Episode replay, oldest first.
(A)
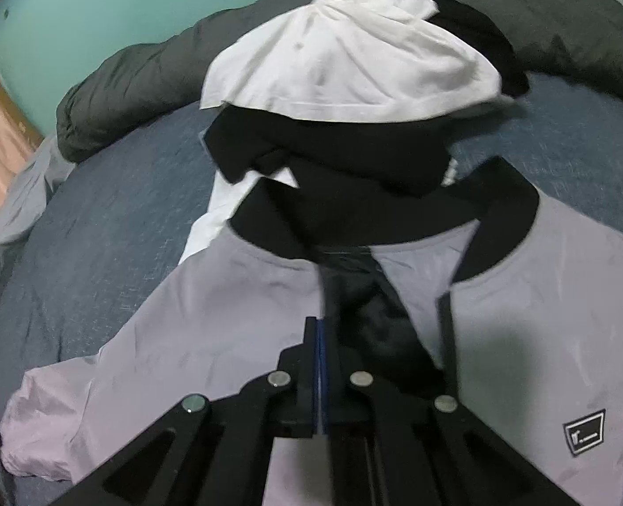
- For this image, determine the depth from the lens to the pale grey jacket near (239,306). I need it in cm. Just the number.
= 16.1
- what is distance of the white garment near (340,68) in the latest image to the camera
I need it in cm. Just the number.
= 19.9
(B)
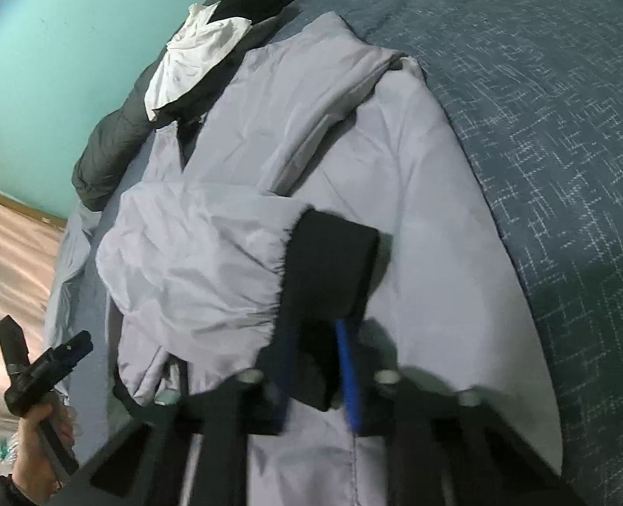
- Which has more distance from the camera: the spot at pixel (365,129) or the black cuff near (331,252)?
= spot at pixel (365,129)
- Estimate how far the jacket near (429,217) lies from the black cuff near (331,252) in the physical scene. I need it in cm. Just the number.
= 4.5
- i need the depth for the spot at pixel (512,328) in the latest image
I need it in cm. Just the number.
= 7.1
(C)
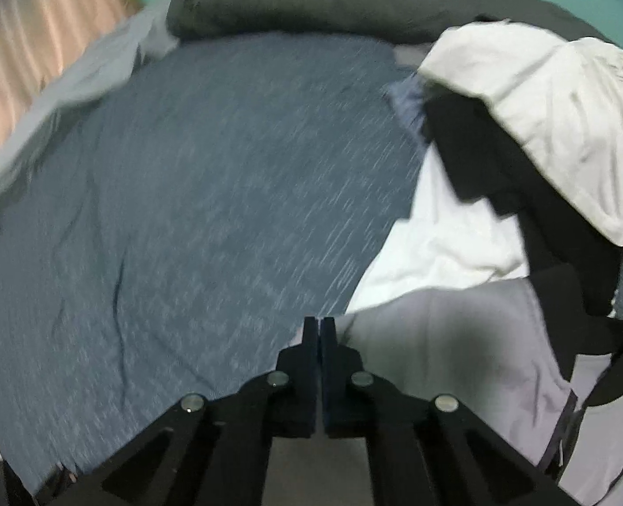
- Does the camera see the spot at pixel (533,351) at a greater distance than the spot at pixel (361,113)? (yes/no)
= No
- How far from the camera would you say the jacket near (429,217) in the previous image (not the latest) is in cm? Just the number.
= 10.7
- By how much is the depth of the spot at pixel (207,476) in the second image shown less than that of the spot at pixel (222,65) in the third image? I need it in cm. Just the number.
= 37.8
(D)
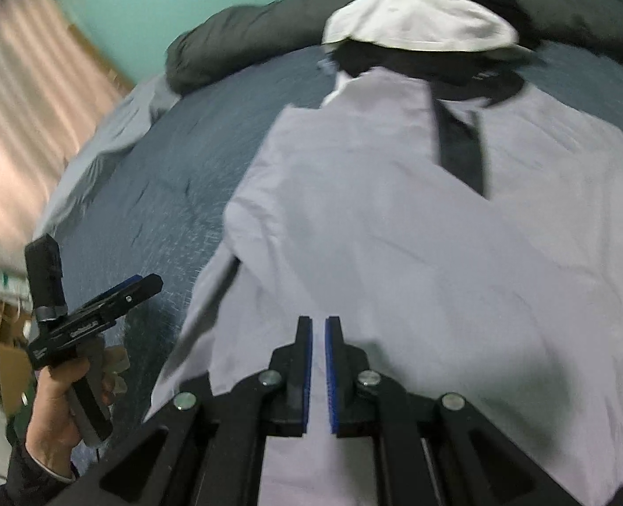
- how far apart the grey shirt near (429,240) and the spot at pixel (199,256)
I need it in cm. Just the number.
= 25.6
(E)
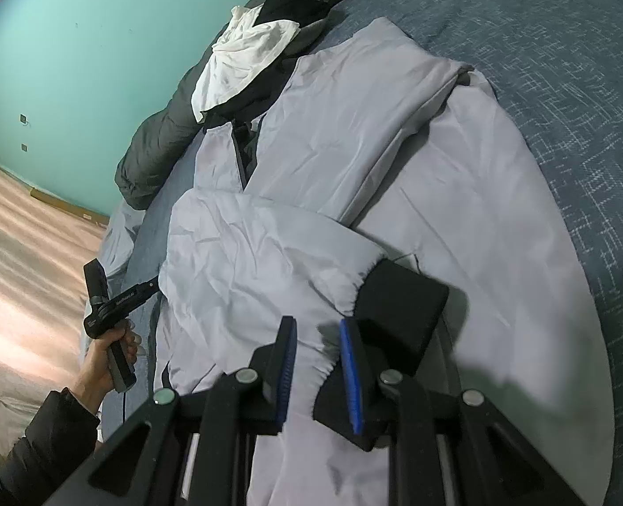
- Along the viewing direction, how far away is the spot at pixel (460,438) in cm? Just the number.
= 5.4
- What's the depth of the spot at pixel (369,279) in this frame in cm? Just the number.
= 13.5
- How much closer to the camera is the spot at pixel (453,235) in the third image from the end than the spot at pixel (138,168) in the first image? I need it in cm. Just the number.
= 25.1
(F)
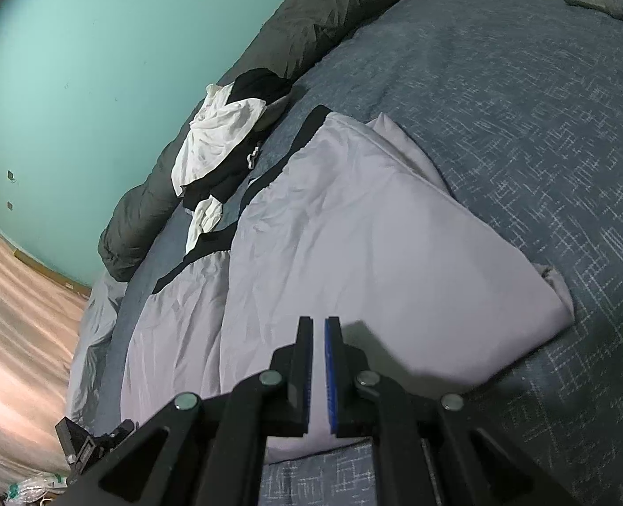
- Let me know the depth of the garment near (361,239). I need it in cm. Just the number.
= 16.0
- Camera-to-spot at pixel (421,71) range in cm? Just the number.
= 26.5
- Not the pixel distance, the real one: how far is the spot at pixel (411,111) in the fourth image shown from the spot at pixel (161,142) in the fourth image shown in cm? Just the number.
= 70.4
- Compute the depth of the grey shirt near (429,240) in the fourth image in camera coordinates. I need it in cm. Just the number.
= 16.4
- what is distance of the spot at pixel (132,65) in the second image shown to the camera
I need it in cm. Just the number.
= 76.8
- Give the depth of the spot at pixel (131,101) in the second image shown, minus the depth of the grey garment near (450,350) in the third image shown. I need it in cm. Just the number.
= 59.4
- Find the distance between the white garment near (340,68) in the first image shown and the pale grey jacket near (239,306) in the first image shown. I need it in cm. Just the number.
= 21.1
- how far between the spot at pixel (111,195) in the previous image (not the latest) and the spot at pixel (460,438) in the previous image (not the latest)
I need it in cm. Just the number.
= 205.3
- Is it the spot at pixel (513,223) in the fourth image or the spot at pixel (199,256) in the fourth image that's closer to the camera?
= spot at pixel (513,223) in the fourth image
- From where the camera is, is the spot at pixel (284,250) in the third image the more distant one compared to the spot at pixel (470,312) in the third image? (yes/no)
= Yes
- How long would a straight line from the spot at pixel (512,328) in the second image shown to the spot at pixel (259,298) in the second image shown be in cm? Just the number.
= 11.9
